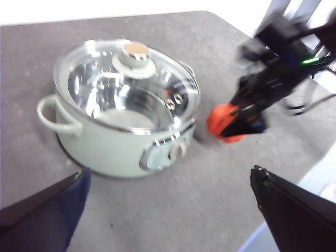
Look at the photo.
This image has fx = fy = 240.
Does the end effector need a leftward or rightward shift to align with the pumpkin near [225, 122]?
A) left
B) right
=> B
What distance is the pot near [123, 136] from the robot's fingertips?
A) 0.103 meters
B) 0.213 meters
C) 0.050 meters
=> B
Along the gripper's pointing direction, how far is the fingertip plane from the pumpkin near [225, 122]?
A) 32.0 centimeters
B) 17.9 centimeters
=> A
